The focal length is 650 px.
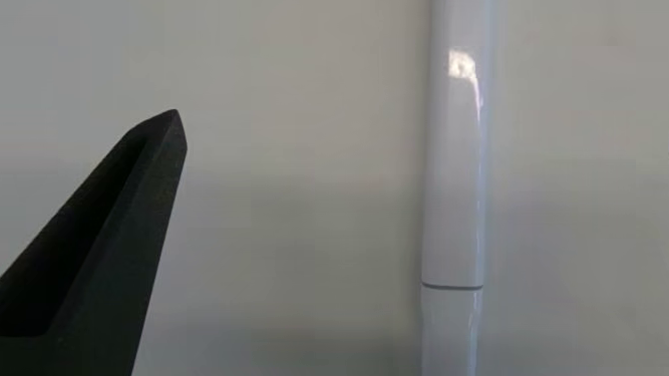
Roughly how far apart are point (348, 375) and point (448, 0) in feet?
0.353

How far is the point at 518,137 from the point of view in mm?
179

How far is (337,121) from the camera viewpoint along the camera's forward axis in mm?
184

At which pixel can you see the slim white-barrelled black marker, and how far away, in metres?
(458, 129), 0.173 metres

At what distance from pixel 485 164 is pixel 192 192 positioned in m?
0.083

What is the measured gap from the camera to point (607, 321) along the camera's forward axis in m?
0.177

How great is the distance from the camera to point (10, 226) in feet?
0.634

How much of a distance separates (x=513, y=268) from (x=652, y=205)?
0.142 feet

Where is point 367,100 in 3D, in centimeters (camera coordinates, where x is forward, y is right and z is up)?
(18.3, 1.0, 2.5)

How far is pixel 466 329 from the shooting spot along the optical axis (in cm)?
16.7

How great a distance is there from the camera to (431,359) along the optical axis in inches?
6.61

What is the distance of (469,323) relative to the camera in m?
0.167

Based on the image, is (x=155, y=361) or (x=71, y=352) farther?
(x=155, y=361)

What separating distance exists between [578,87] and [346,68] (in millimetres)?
66

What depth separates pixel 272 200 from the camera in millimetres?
186

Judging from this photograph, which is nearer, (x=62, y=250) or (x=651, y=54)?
(x=62, y=250)

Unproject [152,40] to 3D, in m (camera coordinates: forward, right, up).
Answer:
(0.189, -0.052, 0.043)

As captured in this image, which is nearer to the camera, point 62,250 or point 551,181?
point 62,250
